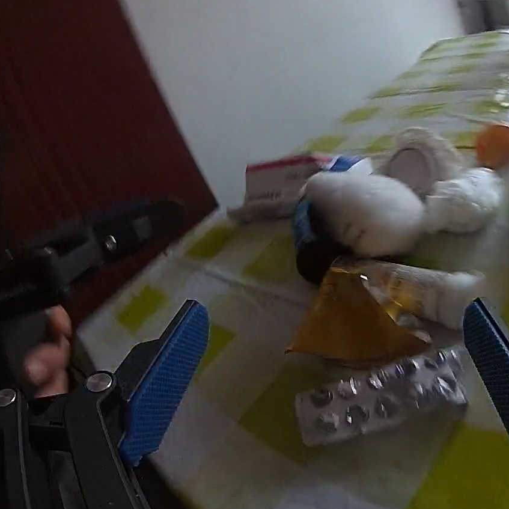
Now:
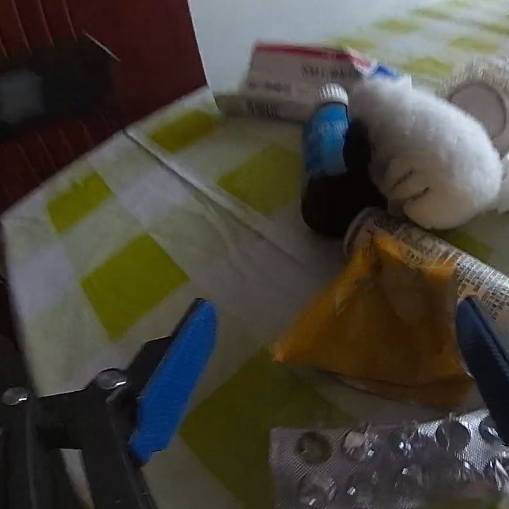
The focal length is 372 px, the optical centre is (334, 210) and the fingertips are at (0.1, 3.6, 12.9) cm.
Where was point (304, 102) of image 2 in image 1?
[291, 200]
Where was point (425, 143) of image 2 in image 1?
[349, 204]
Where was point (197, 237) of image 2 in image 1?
[235, 309]
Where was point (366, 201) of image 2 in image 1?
[337, 253]
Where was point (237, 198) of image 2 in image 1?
[258, 277]
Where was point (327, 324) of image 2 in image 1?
[312, 326]
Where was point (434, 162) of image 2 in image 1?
[358, 214]
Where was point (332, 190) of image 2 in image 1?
[311, 252]
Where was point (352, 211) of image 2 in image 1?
[328, 262]
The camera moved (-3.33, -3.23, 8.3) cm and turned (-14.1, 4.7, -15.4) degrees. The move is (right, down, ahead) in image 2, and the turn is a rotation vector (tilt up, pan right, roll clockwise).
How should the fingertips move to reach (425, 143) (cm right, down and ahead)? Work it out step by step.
Same point in image 1: (349, 204)
Lens distortion: small
With the camera's turn undone = (349, 204) rotated by (14.1, -4.7, 15.4) degrees = (332, 112)
Disparity in x = 332 − 425 = -93 px
Pixels from centre = 332 − 334 = -2 px
Depth = (focal length × move right − pixels from centre × move ahead) ÷ disparity = (372 × (-3.33) − (-2) × 8.3) ÷ (-93) = (-1238.76 − (-16.6)) ÷ (-93) = -1222.16 ÷ (-93) = 13.1 cm
Right of the camera = (x − centre x) × depth ÷ focal length = (425 − 334) × 13.1 ÷ 372 = 3.2 cm
Down from the camera = (y − centre y) × depth ÷ focal length = (143 − 210) × 13.1 ÷ 372 = -2.4 cm
Offset = (right, down, depth) − fingertips = (3.2, -2.4, 13.1) − (0.1, 3.6, 12.9) = (3.1, -6.0, 0.2) cm
Is that point where the fingertips would close? no
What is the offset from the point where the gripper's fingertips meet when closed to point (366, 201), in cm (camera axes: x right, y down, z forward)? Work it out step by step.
Same point in image 1: (337, 253)
Lens distortion: small
With the camera's turn undone = (337, 253) rotated by (14.1, -4.7, 15.4) degrees = (307, 157)
Disparity in x = 307 − 366 = -59 px
Pixels from centre = 307 − 334 = -27 px
Depth = (focal length × move right − pixels from centre × move ahead) ÷ disparity = (372 × (-3.33) − (-27) × 8.3) ÷ (-59) = (-1238.76 − (-224.1)) ÷ (-59) = -1014.66 ÷ (-59) = 17.2 cm
Right of the camera = (x − centre x) × depth ÷ focal length = (366 − 334) × 17.2 ÷ 372 = 1.5 cm
Down from the camera = (y − centre y) × depth ÷ focal length = (201 − 210) × 17.2 ÷ 372 = -0.4 cm
Offset = (right, down, depth) − fingertips = (1.5, -0.4, 17.2) − (0.1, 3.6, 12.9) = (1.4, -4.0, 4.3) cm
Is that point where the fingertips would close? no
